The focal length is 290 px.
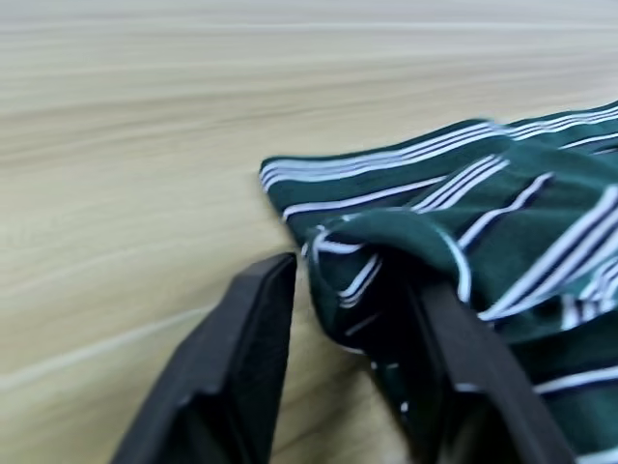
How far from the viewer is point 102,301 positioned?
0.10 m

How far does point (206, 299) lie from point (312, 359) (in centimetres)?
4.2

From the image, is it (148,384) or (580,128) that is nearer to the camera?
(148,384)

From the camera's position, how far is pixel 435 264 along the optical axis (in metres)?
0.07

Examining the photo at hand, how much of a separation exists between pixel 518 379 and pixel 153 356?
9.6cm

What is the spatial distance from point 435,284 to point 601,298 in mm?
74

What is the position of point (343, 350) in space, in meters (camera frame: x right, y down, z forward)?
(0.009, 0.034, 0.097)

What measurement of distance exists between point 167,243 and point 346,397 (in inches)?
3.35

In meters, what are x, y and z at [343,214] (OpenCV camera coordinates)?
(0.012, -0.014, 0.124)

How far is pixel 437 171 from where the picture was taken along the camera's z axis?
144 millimetres

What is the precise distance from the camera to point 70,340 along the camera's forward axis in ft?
0.29

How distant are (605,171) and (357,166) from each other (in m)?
0.11

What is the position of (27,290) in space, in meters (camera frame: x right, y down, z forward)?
(-0.093, 0.014, 0.093)

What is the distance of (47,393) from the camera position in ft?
0.27

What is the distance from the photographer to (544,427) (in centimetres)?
4.4

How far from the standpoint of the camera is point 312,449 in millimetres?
85

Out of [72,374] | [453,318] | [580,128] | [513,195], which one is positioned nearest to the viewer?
[453,318]

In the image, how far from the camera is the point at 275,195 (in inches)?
4.99

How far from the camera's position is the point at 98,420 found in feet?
0.27

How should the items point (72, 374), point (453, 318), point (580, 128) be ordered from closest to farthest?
point (453, 318)
point (72, 374)
point (580, 128)

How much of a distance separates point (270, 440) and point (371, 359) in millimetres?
39

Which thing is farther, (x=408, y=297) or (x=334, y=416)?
(x=334, y=416)
